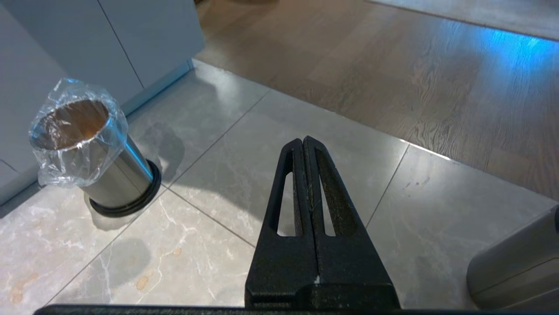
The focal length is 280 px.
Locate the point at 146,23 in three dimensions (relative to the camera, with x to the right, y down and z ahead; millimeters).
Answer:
(-469, -481, 974)

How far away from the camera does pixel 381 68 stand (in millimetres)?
1264

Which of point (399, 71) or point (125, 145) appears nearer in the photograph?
point (125, 145)

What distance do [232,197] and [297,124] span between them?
1.251 ft

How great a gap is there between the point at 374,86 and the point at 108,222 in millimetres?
1111

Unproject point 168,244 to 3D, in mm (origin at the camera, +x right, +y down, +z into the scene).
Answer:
(-319, 243, 798)

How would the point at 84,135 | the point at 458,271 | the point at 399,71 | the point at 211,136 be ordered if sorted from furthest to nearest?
the point at 399,71 > the point at 211,136 > the point at 84,135 > the point at 458,271

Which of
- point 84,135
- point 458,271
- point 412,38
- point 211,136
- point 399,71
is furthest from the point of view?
point 412,38

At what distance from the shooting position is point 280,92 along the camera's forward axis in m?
1.18

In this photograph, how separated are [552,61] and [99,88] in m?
1.84

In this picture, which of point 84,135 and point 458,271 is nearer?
point 458,271

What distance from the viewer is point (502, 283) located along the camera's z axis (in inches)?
23.23

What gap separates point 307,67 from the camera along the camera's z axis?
128.4 cm

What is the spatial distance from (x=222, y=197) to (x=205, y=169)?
133 millimetres

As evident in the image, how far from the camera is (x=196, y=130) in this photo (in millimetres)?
1066

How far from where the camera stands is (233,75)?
4.159 feet

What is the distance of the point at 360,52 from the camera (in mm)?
1342

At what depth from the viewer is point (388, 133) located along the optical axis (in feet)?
3.33

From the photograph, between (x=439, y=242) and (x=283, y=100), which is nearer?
(x=439, y=242)

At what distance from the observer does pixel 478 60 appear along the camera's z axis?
4.202ft

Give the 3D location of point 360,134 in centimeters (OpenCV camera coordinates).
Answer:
(29.5, -9.5, 101.6)

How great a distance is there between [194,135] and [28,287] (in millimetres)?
638

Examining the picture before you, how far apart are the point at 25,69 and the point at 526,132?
1632 mm
